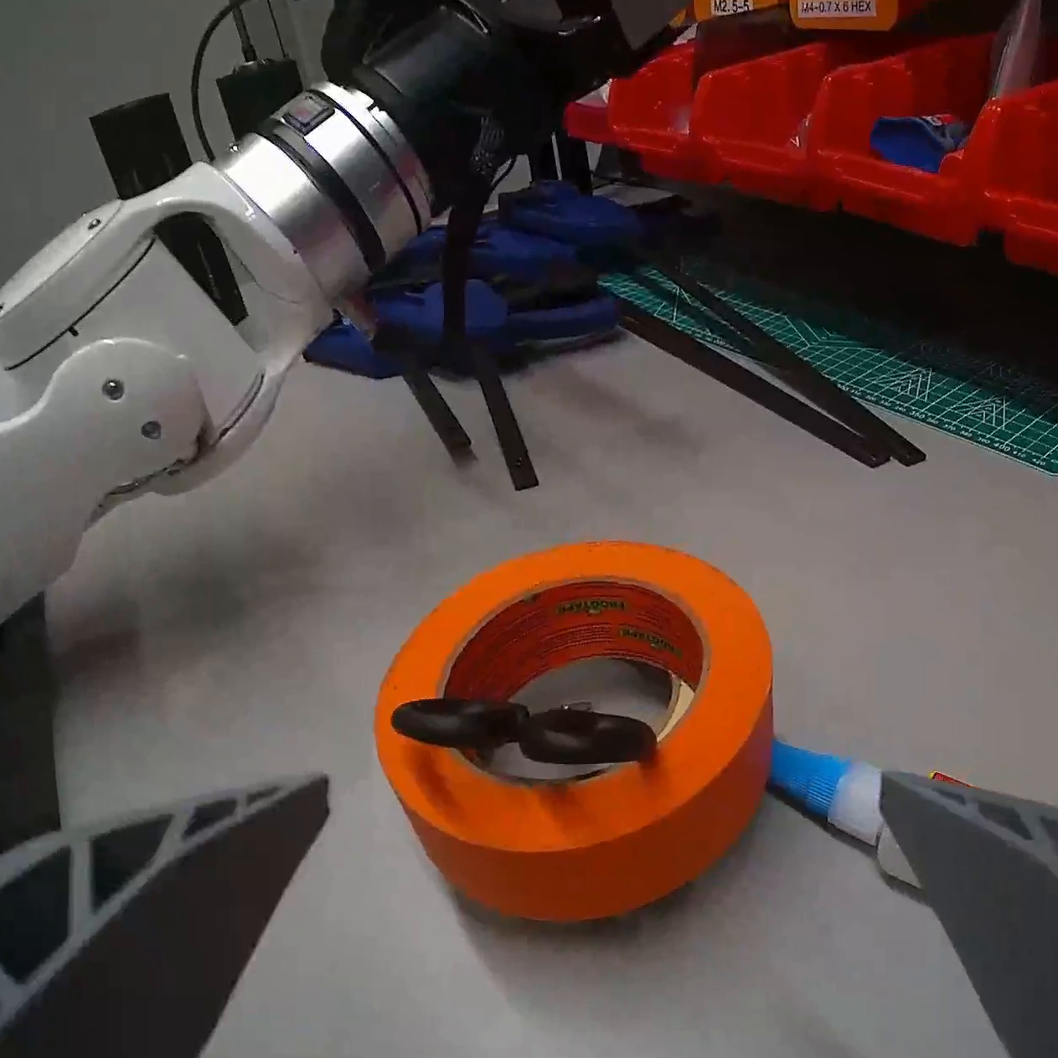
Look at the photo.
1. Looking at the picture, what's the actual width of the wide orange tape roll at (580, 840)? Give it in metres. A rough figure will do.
0.11 metres
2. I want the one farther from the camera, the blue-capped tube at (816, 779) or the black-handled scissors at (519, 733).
the blue-capped tube
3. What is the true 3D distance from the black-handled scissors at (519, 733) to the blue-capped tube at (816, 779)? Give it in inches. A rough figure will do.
4 inches
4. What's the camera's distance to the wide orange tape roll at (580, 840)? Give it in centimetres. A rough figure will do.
19 centimetres
